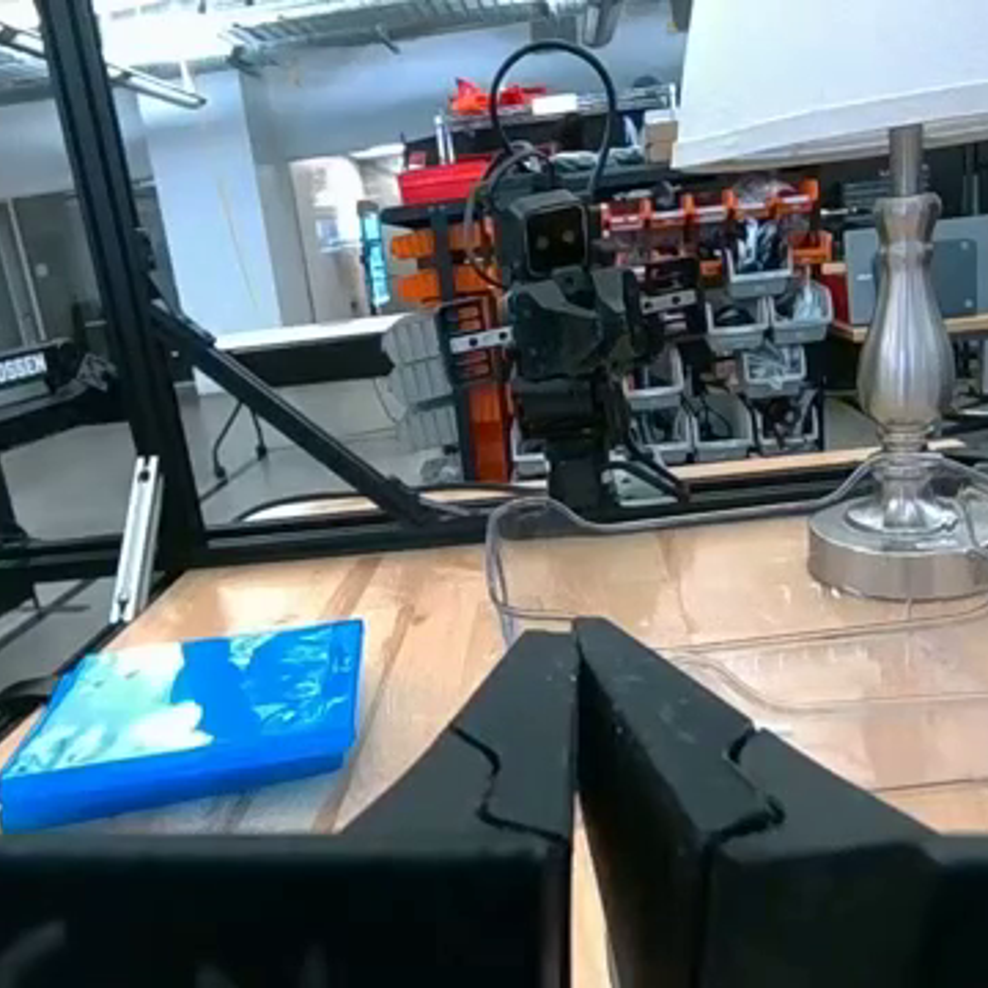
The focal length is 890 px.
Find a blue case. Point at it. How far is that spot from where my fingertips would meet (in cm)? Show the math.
Where the fingertips would meet: pixel (573, 646), depth ≈ 10.9 cm
Blue case: pixel (215, 714), depth ≈ 45.7 cm
Ahead = object depth - fingertip depth = 45.7 - 10.9 = 34.8 cm
Right of the fingertips ≈ -15.0 cm
Down from the fingertips ≈ 9.5 cm
Total distance = √(ahead² + right² + down²) = √(34.8² + (-15.0)² + 9.5²) = 39.1 cm
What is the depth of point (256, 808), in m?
0.43
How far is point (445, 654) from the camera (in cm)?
57.1
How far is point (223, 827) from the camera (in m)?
0.42
